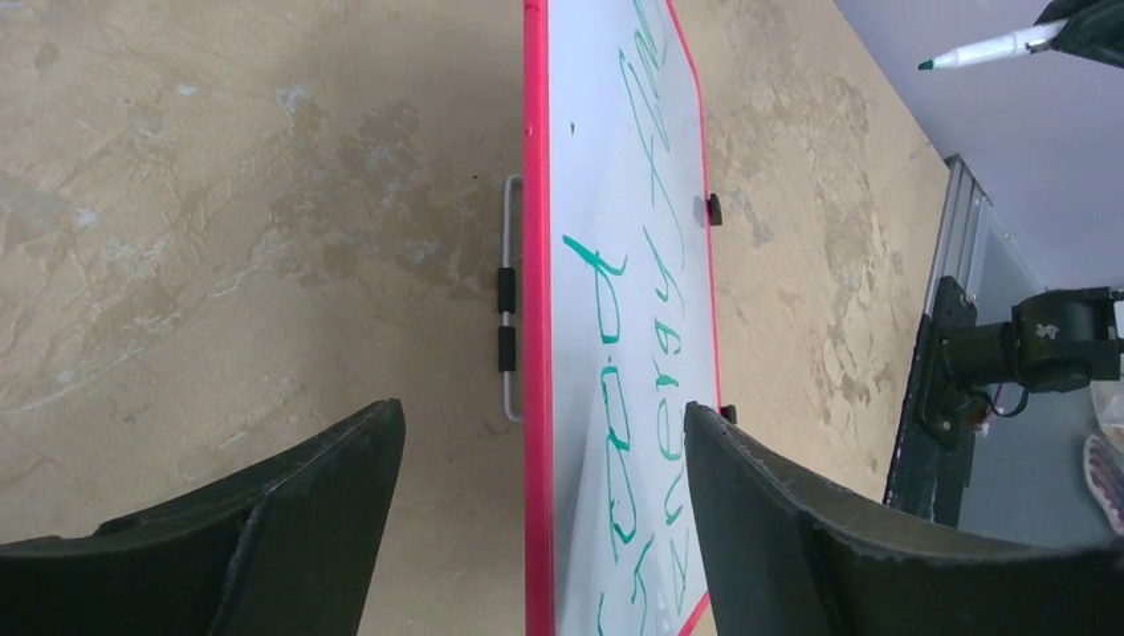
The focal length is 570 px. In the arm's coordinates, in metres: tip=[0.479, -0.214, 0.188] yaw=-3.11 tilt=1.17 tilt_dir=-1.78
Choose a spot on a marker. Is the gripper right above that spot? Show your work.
Marker: pixel (1023, 43)
Spot straight below the gripper: (540, 416)
Error right in the picture ≈ 0.175 m
Error up in the picture ≈ 0.149 m
Picture right, in the arm's axes = (cos(yaw), sin(yaw)) = (cos(-3.11), sin(-3.11)) = (-1.000, -0.032)
Picture up, in the arm's axes = (-sin(yaw), cos(yaw)) = (0.032, -1.000)
Move = error right × picture right + error up × picture up = 0.175 × (-1.000, -0.032) + 0.149 × (0.032, -1.000) = (-0.170, -0.155) m
Goal = tip + move = (0.479, -0.214) + (-0.170, -0.155) = (0.309, -0.369) m
Length of the move = √((-0.170)² + (-0.155)²) = 0.230 m
Lined up (within 0.02 m)? 0.230 ≥ 0.02, so no
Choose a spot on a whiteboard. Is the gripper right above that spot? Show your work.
Whiteboard: pixel (614, 208)
Spot straight below the gripper: (540, 416)
Error right in the picture ≈ 0.040 m
Error up in the picture ≈ 0.079 m
Picture right, in the arm's axes = (cos(yaw), sin(yaw)) = (cos(-3.11), sin(-3.11)) = (-1.000, -0.032)
Picture up, in the arm's axes = (-sin(yaw), cos(yaw)) = (0.032, -1.000)
Move = error right × picture right + error up × picture up = 0.040 × (-1.000, -0.032) + 0.079 × (0.032, -1.000) = (-0.037, -0.080) m
Goal = tip + move = (0.479, -0.214) + (-0.037, -0.080) = (0.442, -0.294) m
Length of the move = √((-0.037)² + (-0.080)²) = 0.088 m
Lined up (within 0.02 m)? 0.088 ≥ 0.02, so no
